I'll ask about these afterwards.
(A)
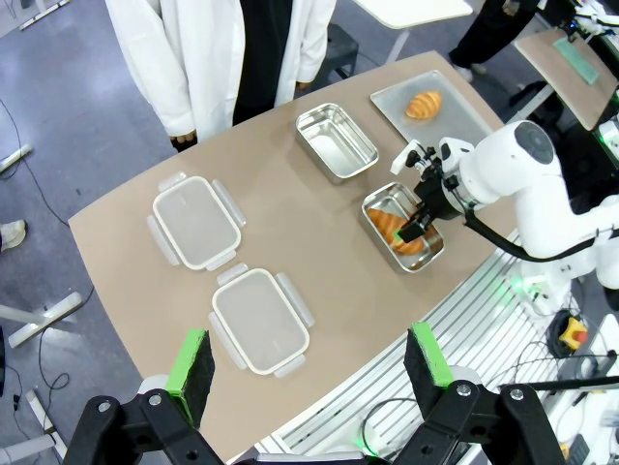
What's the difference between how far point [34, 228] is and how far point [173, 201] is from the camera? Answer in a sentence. Taking point [173, 201] as the reference, point [34, 228] is farther away by 68.8 centimetres.
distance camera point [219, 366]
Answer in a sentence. From the viewpoint of this photo, point [219, 366] is 61.2 centimetres away.
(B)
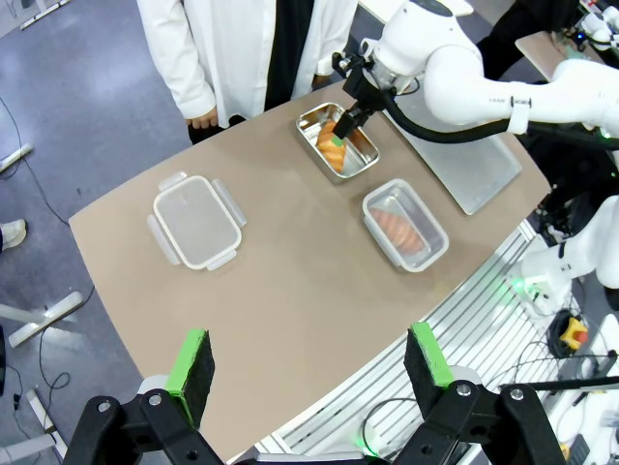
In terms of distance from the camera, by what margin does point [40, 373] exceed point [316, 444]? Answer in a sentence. The additional distance from the camera to point [40, 373], beyond point [316, 444], is 47.2 centimetres.
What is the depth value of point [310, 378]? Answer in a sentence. From the viewpoint of this photo, point [310, 378] is 63.3 centimetres away.
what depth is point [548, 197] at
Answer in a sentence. In camera coordinates, point [548, 197] has a depth of 187.3 centimetres.
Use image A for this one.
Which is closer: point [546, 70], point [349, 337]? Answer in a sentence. Weighing point [546, 70] against point [349, 337] for camera distance, the nearer is point [349, 337].
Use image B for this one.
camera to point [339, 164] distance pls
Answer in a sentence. Relative to the camera, point [339, 164] sits at a depth of 76.4 centimetres.
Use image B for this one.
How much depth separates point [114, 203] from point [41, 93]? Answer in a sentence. Taking point [114, 203] as the reference, point [41, 93] is farther away by 94.6 centimetres.
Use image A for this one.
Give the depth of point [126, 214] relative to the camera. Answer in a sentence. The camera sees point [126, 214] at a depth of 67.2 centimetres.
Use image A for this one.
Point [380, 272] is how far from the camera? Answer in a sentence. Point [380, 272] has a depth from the camera of 73.0 centimetres.
